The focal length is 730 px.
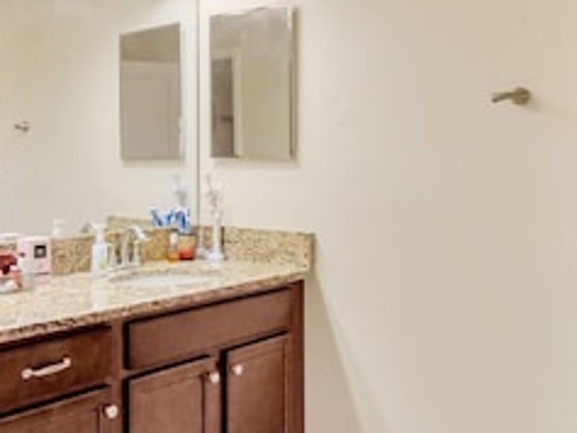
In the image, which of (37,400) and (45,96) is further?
(45,96)

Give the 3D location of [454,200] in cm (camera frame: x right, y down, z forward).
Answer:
(49, -5, 218)

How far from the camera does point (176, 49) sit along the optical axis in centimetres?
281

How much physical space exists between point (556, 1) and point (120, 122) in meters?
1.57

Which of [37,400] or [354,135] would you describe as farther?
[354,135]

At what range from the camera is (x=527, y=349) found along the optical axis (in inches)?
81.2

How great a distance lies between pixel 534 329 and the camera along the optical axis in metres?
2.04

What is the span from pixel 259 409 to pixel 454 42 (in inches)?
51.4

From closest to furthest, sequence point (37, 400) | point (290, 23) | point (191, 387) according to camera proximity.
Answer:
point (37, 400) → point (191, 387) → point (290, 23)

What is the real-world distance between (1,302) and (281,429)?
1035mm

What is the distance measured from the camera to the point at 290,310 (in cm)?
251

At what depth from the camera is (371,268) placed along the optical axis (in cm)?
238

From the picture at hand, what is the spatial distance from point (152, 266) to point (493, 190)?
1.23 meters

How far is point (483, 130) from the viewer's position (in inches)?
83.3

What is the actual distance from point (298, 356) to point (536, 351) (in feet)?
2.72

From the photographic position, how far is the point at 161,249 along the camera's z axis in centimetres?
275

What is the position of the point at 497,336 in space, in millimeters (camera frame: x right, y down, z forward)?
(596, 343, 2113)

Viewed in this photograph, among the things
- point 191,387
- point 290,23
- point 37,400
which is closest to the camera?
point 37,400

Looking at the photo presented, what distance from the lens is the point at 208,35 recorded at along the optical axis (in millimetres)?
2783

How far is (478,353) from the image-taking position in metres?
2.16

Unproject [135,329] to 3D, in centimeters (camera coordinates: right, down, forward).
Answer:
(-41, 30, 196)

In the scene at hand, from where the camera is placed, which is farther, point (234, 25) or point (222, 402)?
point (234, 25)

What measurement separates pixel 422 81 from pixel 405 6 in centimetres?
25
